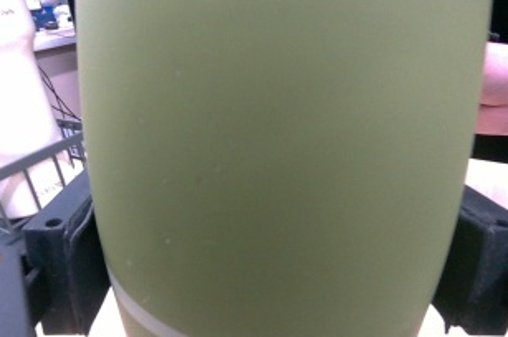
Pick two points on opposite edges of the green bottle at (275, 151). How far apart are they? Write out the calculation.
Physical size ≈ 6.2 cm
Opposite edges: (86, 151), (469, 151)
Apparent size = 469 − 86 = 383 px
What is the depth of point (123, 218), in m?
0.060
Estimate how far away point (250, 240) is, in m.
0.052
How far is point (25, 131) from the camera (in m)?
0.287
